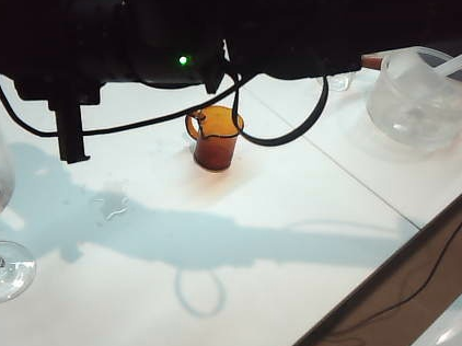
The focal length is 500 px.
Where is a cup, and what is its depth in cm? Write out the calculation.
Position in the image: (215, 135)
Endpoints: (209, 106), (226, 167)
Apparent size = sqrt((226 - 209)^2 + (167 - 106)^2) = 63 px
True size ≈ 8.0 cm
Depth = focal length * true size / apparent size = 500 * 8.0 / 63 = 63.5 cm
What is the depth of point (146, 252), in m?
0.561
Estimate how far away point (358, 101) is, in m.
0.791
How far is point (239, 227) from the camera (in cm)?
60.3
